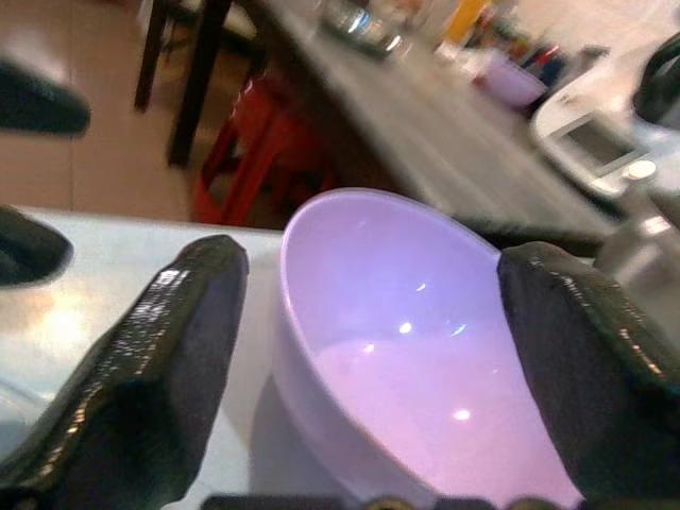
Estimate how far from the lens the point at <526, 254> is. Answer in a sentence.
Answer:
The depth is 9.1 cm.
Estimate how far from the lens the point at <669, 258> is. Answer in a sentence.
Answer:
The depth is 28.1 cm.
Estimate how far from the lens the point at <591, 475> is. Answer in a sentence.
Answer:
The depth is 6.8 cm.
